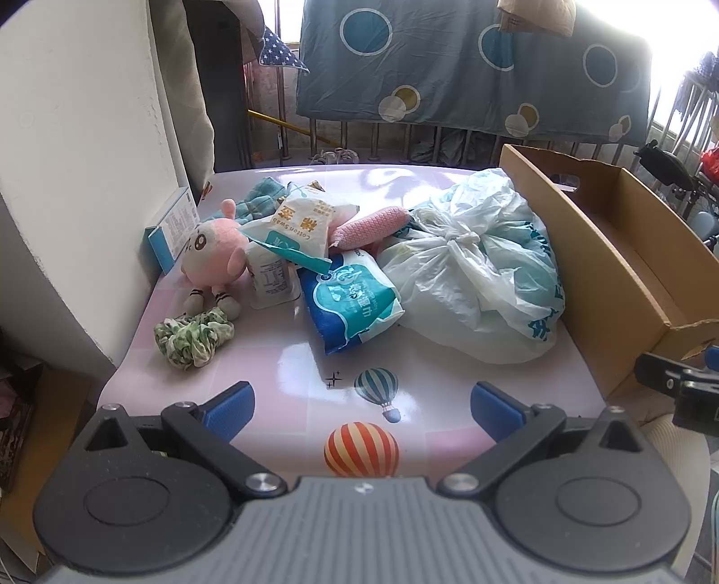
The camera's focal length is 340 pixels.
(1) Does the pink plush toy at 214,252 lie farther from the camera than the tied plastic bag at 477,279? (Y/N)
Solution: Y
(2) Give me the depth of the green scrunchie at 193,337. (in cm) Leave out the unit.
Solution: 30.5
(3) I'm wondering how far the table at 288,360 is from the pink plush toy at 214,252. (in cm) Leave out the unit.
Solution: 15.2
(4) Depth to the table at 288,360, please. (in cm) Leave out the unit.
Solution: 33.3
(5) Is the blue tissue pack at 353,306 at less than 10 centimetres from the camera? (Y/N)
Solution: N
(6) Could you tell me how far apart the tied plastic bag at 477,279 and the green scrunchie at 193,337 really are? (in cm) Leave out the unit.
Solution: 28.0
